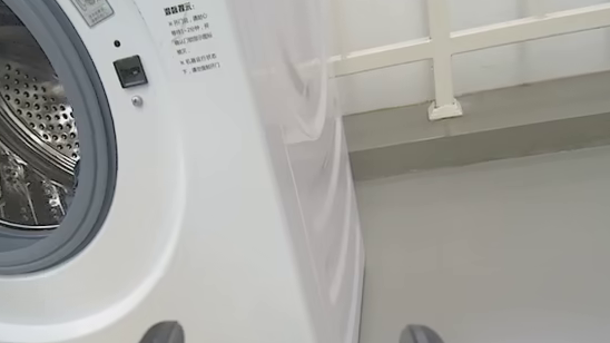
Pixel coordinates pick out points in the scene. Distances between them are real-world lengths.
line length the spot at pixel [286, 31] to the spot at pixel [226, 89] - 15 centimetres
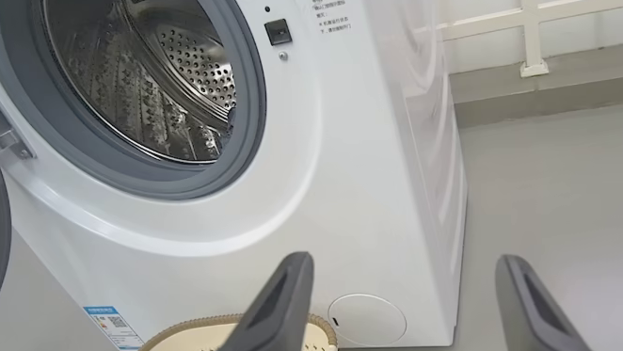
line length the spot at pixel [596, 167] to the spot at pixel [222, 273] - 72 centimetres
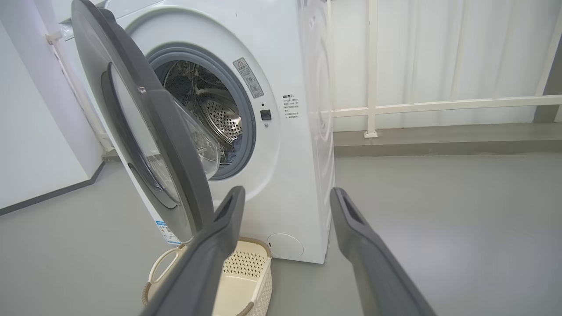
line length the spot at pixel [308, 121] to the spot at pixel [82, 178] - 163 centimetres
